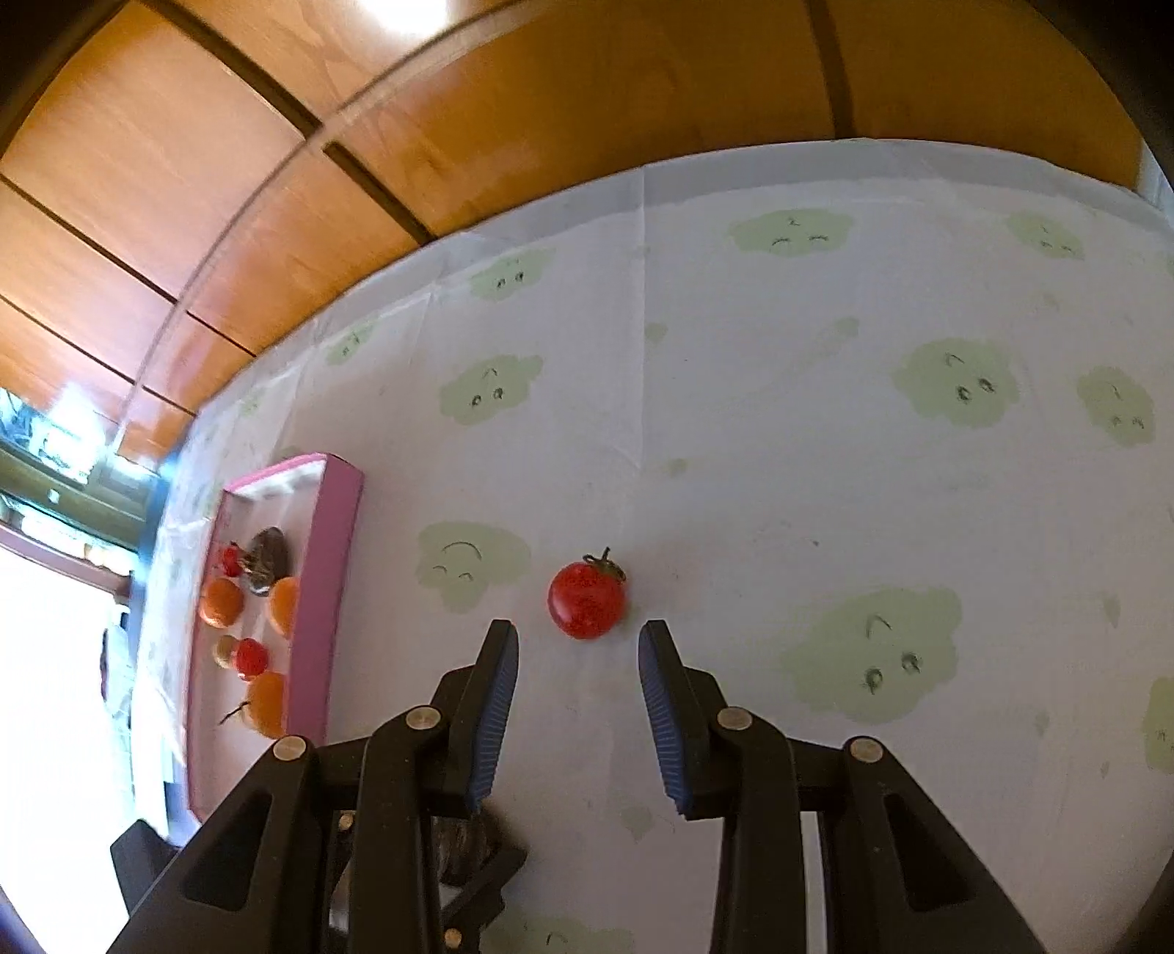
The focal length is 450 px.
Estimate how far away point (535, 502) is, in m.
0.202
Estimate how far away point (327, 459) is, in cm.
23.4
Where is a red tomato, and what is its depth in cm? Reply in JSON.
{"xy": [585, 601], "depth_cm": 15.6}
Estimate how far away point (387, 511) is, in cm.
24.3
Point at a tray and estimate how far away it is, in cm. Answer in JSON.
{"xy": [323, 514], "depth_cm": 22.9}
